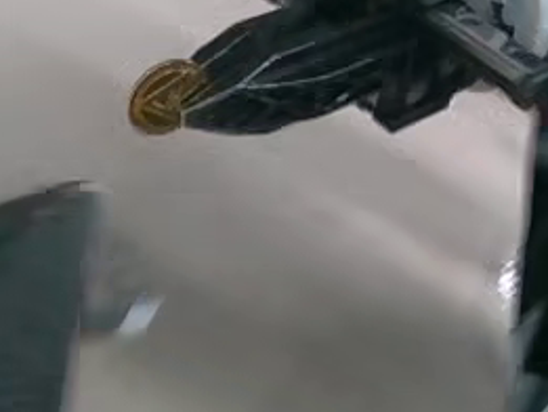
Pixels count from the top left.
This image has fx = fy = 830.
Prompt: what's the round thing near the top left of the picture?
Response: it looks like a gold-coloured coin.

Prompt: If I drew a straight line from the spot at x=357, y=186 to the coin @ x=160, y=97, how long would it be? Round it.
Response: 20 centimetres

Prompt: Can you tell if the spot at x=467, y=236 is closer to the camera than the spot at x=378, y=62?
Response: No

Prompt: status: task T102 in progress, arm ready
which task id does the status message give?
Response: it's T102

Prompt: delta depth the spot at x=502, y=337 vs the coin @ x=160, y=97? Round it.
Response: 13 centimetres

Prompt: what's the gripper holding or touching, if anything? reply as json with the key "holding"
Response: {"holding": "coin"}

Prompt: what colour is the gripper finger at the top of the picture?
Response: it's black with some thin pale lines on it.

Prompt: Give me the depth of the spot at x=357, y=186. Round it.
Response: 45 centimetres

